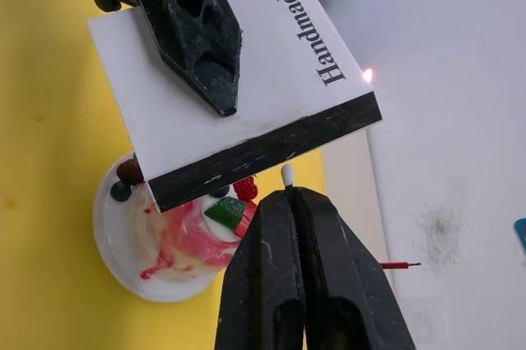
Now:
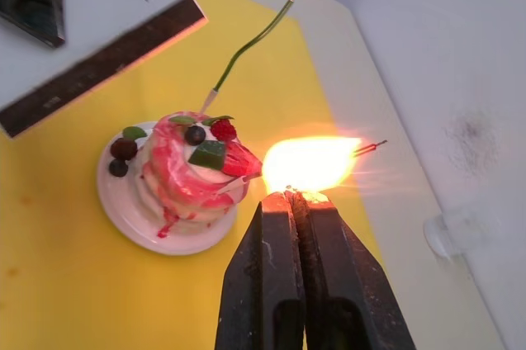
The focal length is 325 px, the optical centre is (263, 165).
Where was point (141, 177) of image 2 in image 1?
[146, 211]
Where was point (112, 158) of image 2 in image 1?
[118, 179]
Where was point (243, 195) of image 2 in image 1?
hidden
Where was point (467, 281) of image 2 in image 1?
out of view
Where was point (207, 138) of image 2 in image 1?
[229, 193]
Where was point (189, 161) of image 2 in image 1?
[205, 213]
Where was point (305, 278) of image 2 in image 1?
on the gripper
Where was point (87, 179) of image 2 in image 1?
[83, 193]
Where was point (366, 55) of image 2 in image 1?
hidden
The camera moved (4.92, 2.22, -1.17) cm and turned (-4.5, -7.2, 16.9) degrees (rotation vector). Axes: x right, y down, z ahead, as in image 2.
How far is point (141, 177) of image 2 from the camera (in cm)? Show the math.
Match in image 1: (146, 211)
Lens distortion: small
Without the rotation = (146, 211) rotated by (4.5, 7.2, -16.9) degrees = (205, 209)
Shift in x = 205 - 141 = 64 px
Pixels from centre = 205 - 263 = -58 px
Depth = (focal length * move right - pixels from centre * move ahead) / shift = (325 * 4.92 - (-58) * (-1.17)) / 64 = (1599 - 67.86) / 64 = 1531.14 / 64 = 23.9 cm
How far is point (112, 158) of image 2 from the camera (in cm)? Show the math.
Match in image 1: (118, 179)
Lens distortion: small
Without the rotation = (118, 179) rotated by (4.5, 7.2, -16.9) degrees = (171, 187)
Shift in x = 171 - 112 = 59 px
Pixels from centre = 171 - 263 = -92 px
Depth = (focal length * move right - pixels from centre * move ahead) / shift = (325 * 4.92 - (-92) * (-1.17)) / 59 = (1599 - 107.64) / 59 = 1491.36 / 59 = 25.3 cm
